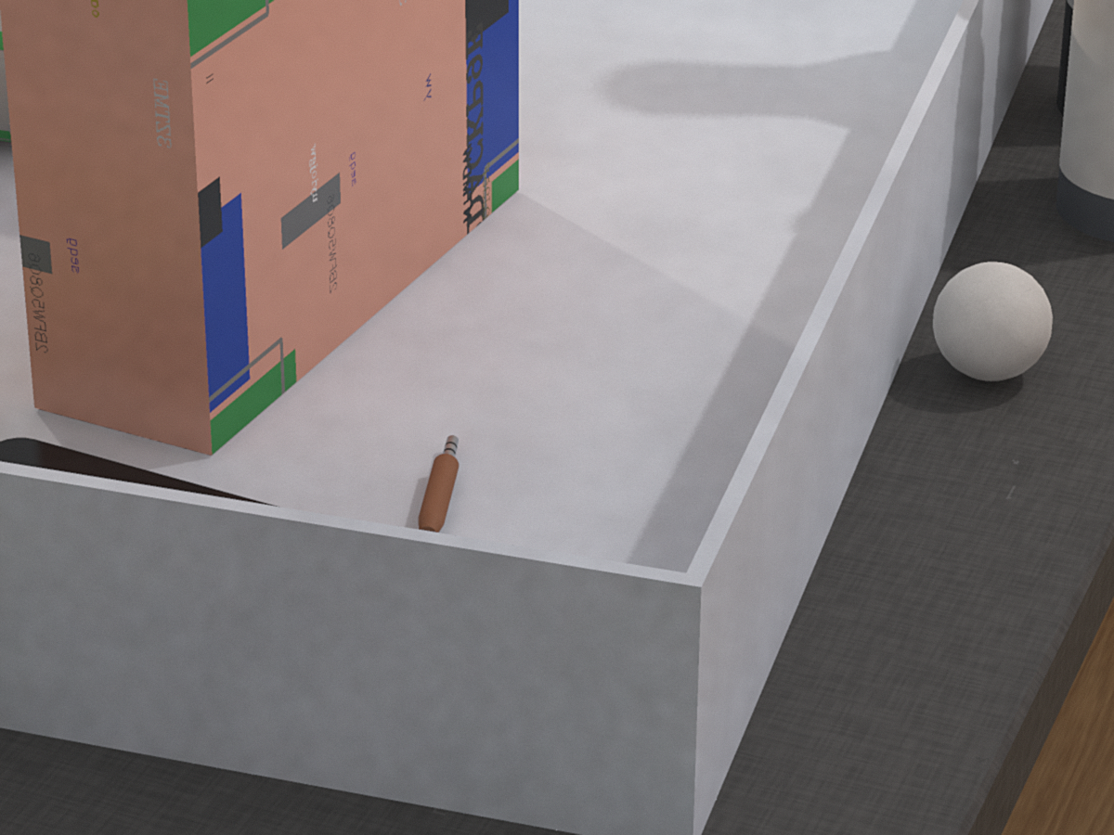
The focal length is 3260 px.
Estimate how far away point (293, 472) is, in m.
0.911
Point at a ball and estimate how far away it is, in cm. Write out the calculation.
Location: (992, 321)
Endpoints: (933, 321), (1051, 321)
Apparent size = 1051 - 933 = 118 px
Real size ≈ 3.4 cm
Depth = focal length * real size / apparent size = 3260 * 3.4 / 118 = 93.9 cm
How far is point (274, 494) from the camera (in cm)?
90.1
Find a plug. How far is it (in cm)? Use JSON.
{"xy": [439, 488], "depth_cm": 89.0}
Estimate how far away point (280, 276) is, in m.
0.930
